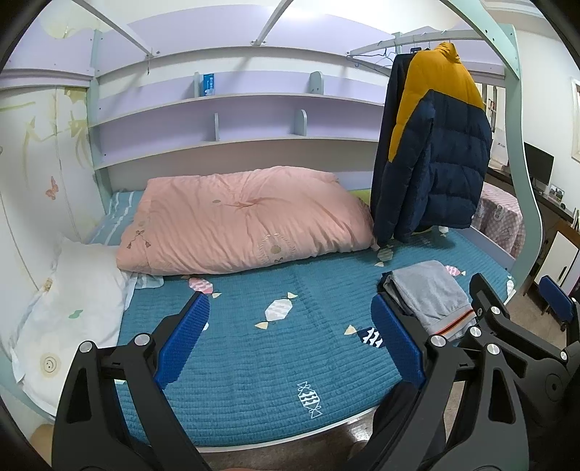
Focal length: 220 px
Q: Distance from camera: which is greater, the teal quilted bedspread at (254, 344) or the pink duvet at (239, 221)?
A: My answer is the pink duvet.
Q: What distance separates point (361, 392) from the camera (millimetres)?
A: Its depth is about 421 millimetres.
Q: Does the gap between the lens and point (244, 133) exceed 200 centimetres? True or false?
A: false
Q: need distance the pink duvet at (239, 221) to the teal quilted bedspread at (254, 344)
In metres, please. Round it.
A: approx 0.41 metres
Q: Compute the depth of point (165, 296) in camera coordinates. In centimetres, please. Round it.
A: Close to 67 centimetres.
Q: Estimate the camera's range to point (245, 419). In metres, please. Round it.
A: Somewhere near 0.37 metres.
